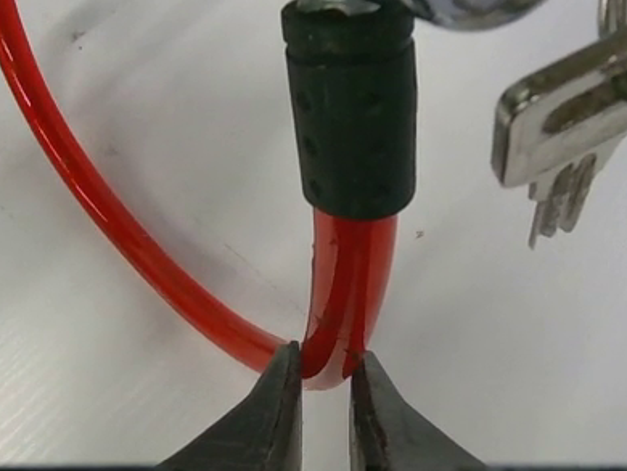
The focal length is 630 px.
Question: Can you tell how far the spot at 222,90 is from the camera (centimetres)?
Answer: 27.3 cm.

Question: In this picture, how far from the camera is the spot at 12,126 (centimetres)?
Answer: 26.2 cm.

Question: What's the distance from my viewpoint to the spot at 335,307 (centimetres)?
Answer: 11.9 cm.

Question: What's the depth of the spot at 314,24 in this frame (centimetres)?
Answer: 8.2 cm.

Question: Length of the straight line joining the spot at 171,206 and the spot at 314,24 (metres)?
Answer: 0.178 m.

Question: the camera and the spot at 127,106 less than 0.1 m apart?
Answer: Nope.

